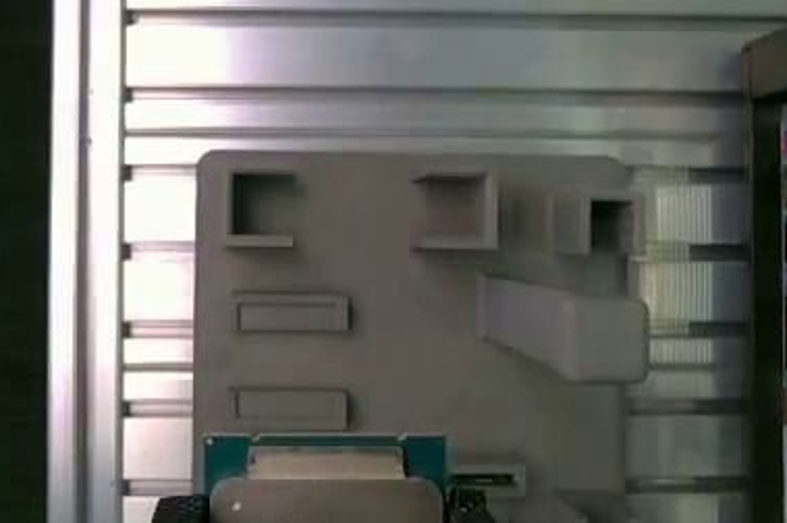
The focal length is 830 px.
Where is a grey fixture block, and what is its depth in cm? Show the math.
Location: (588, 337)
Edges: (555, 371), (567, 291)
Apparent size = √((567 - 555)² + (371 - 291)²) = 81 px
True size ≈ 2.9 cm
Depth = focal length × true size / apparent size = 830 × 2.9 / 81 = 29.7 cm
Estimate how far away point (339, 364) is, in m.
0.412
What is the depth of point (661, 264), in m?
0.422
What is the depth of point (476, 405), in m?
0.413
